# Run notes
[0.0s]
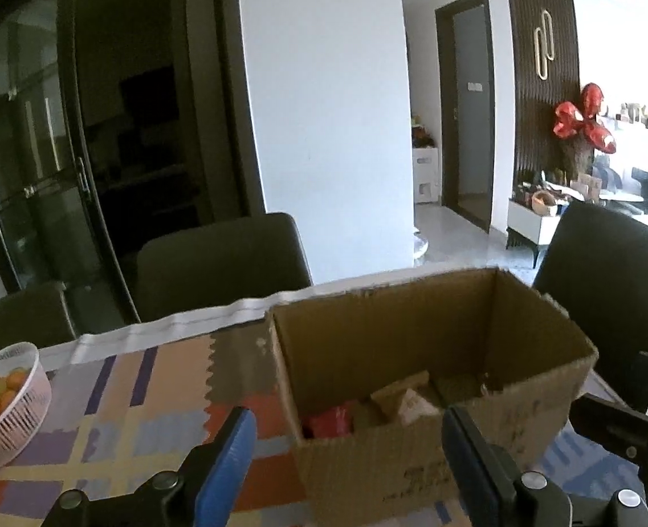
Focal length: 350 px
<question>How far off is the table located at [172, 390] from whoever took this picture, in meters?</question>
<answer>0.43</answer>
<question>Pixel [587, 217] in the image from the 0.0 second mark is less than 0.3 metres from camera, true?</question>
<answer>nope</answer>
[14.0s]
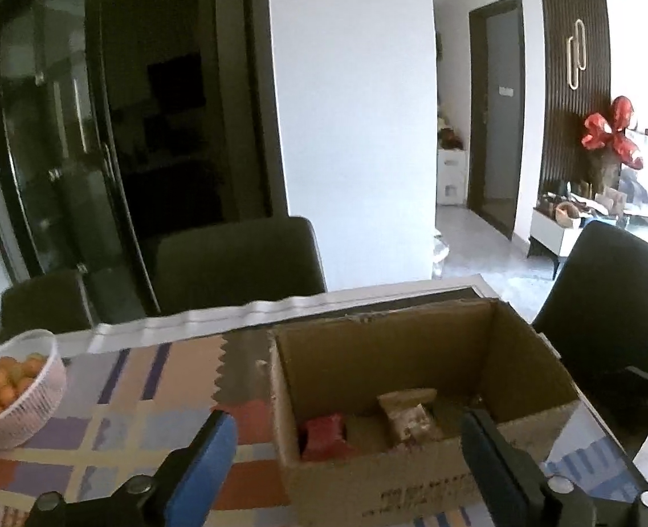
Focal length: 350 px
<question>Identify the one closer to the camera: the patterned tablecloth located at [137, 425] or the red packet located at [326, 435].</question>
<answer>red packet</answer>
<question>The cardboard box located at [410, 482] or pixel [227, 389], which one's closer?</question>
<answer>cardboard box located at [410, 482]</answer>
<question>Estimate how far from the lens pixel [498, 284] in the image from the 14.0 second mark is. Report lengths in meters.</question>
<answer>2.05</answer>
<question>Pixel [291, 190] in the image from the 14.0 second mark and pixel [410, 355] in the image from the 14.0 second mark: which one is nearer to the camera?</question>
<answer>pixel [410, 355] in the image from the 14.0 second mark</answer>
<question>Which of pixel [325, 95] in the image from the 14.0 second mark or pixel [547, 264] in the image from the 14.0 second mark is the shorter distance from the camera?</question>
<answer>pixel [325, 95] in the image from the 14.0 second mark</answer>
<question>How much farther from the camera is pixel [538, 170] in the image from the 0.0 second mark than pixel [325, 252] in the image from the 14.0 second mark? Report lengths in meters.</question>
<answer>0.76</answer>
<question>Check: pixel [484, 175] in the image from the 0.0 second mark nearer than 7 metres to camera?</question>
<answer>yep</answer>
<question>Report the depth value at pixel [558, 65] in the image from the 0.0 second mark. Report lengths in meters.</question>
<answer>1.87</answer>
